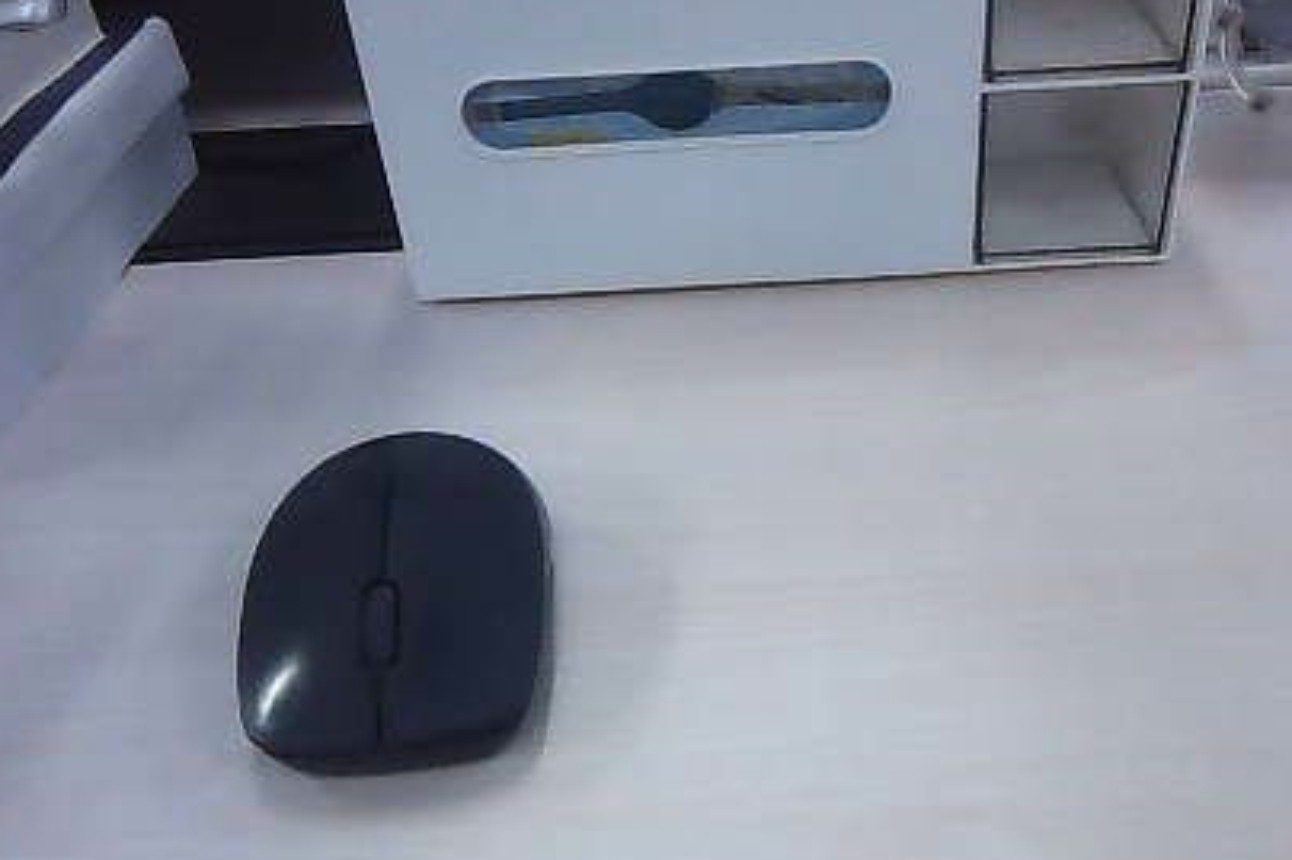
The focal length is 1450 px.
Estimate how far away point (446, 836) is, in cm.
27.5
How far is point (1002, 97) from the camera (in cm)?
41.8
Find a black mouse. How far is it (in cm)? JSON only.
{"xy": [398, 586], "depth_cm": 29.3}
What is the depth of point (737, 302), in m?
0.438
